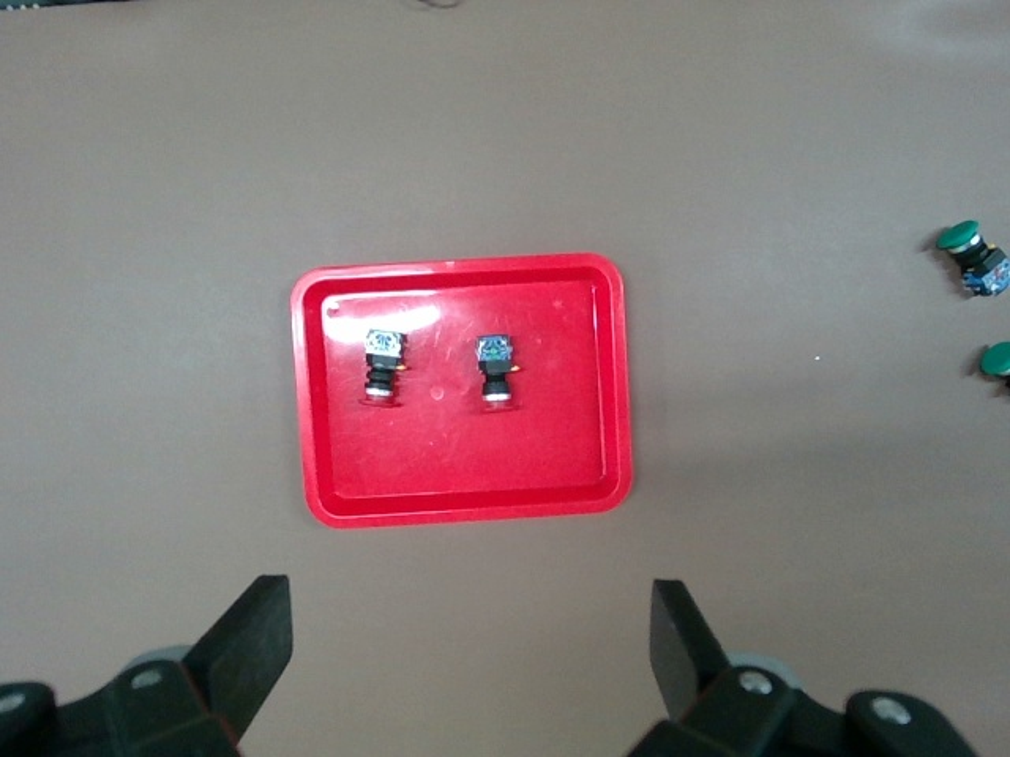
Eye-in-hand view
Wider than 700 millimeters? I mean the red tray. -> Nope.
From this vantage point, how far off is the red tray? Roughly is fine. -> 648 millimeters.
